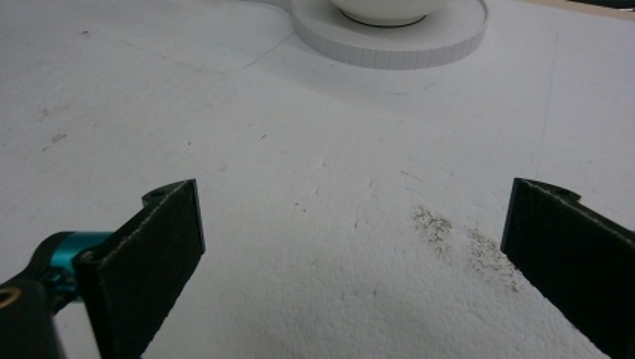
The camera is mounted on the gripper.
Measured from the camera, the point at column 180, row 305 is 5.2 in away.
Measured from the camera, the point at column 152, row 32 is 11.2 in away.
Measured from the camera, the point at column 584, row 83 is 9.0 in away.
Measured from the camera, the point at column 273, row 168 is 7.1 in away.
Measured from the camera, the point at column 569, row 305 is 2.9 in away.
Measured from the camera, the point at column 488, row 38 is 10.6 in away.
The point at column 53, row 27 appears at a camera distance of 11.6 in.
